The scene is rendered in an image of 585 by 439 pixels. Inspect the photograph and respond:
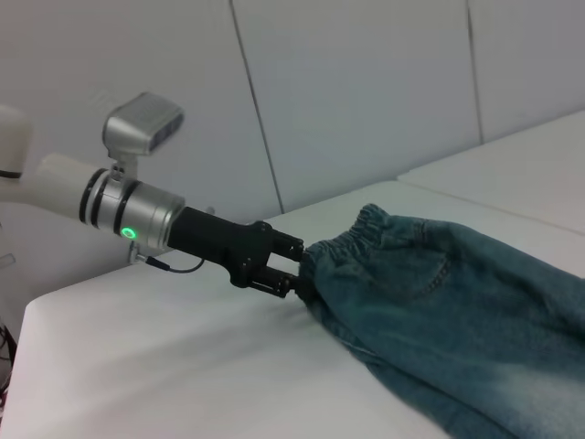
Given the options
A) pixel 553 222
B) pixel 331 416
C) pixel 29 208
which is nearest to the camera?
pixel 331 416

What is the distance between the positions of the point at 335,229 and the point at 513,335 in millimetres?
373

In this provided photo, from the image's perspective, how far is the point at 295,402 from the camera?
1.413 feet

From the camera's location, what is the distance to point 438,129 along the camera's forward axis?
0.981 m

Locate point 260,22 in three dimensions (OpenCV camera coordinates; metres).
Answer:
(-0.057, -0.292, 0.819)

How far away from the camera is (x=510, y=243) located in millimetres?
610

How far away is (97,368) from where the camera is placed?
56.4 centimetres

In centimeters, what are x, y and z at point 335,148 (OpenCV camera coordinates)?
(6.1, -12.1, 92.3)

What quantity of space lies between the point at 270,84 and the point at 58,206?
0.453 metres

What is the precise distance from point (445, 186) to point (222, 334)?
0.450m

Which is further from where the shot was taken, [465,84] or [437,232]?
[465,84]

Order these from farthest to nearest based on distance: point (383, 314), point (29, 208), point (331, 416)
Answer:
point (29, 208)
point (383, 314)
point (331, 416)

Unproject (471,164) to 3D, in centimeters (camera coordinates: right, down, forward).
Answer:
(28.8, -9.5, 93.0)

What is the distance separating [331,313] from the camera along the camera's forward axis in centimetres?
53.9

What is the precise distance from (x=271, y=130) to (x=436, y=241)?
0.401m

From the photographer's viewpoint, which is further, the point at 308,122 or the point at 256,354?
the point at 308,122

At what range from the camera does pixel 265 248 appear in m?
0.522

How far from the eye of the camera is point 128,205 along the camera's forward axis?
487mm

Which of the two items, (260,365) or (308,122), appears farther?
(308,122)

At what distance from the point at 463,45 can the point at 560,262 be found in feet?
1.729

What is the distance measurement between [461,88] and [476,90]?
0.033 metres

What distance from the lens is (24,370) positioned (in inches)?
23.55

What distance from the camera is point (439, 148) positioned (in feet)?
3.263
